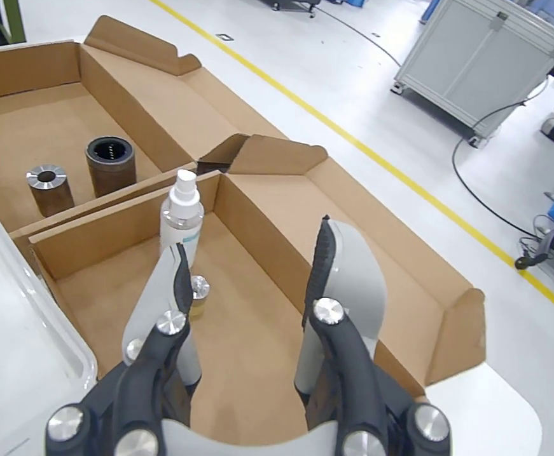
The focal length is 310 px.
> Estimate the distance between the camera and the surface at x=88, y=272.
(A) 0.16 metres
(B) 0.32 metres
(B)
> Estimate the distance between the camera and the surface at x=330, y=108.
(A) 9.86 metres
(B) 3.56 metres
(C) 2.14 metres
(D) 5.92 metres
(C)
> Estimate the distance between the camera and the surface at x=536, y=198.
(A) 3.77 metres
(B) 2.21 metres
(B)
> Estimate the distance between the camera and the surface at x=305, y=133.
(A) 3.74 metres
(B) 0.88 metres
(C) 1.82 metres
(C)
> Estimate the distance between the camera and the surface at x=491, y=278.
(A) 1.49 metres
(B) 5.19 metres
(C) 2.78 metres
(A)
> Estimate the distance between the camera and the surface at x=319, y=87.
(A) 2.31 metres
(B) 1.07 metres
(A)
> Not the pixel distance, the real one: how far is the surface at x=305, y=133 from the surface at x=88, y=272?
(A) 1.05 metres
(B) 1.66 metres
(B)
